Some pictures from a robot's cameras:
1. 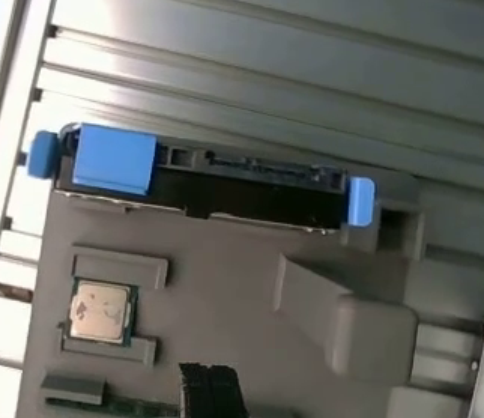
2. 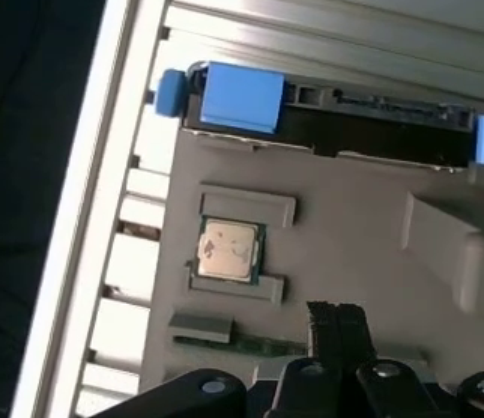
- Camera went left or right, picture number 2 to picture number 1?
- right
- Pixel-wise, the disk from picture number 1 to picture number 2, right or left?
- right
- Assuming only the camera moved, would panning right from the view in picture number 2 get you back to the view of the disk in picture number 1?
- yes
